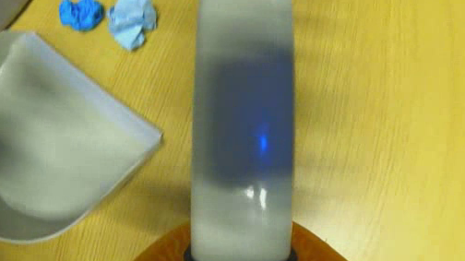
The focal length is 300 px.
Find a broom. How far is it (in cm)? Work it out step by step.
Position in the image: (242, 126)
Edge pixels: (191, 203), (291, 205)
Size in pixels = √((291 − 191)² + (205 − 203)²) = 100 px
Actual size ≈ 3.5 cm
Distance = focal length × actual size / size in pixels = 300 × 3.5 / 100 = 10.5 cm
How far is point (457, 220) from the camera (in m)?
0.182
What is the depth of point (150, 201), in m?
0.202
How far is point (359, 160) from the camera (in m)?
0.204
